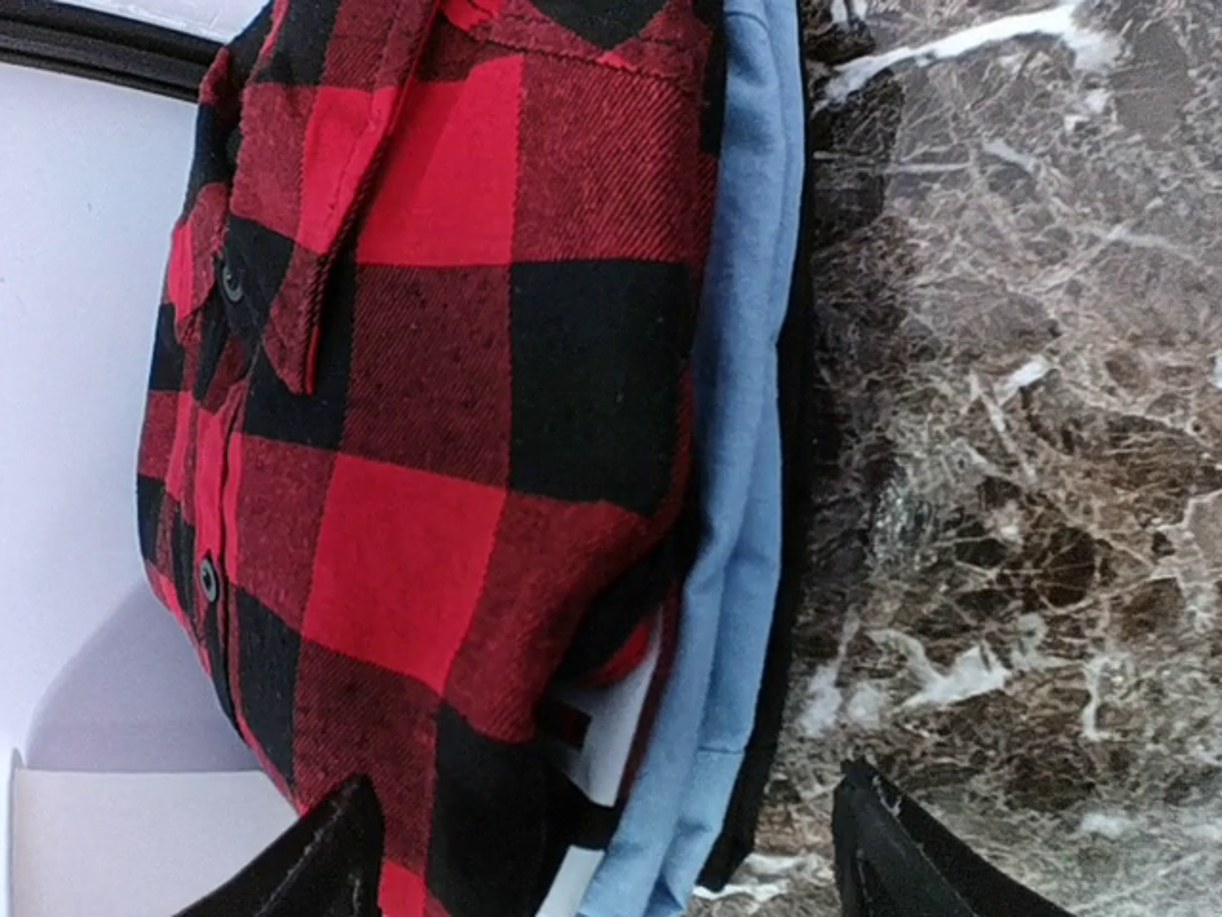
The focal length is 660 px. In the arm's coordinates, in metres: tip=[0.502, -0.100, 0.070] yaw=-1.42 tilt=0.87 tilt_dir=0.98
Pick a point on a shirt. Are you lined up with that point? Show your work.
Shirt: pixel (417, 438)
Going straight down, the gripper lands at: (645, 792)
Offset right in the picture ≈ -0.030 m
Offset up in the picture ≈ 0.060 m
Picture right, in the arm's axes = (cos(yaw), sin(yaw)) = (cos(-1.42), sin(-1.42)) = (0.150, -0.989)
Picture up, in the arm's axes = (-sin(yaw), cos(yaw)) = (0.989, 0.150)
Move = offset right · picture right + offset up · picture up = -0.030 · (0.150, -0.989) + 0.060 · (0.989, 0.150) = (0.055, 0.039) m
Target = tip + move = (0.502, -0.100) + (0.055, 0.039) = (0.557, -0.061) m
Length of the move = √(0.055² + 0.039²) = 0.067 m
Lined up (within 0.02 m)? 0.067 ≥ 0.02, so no
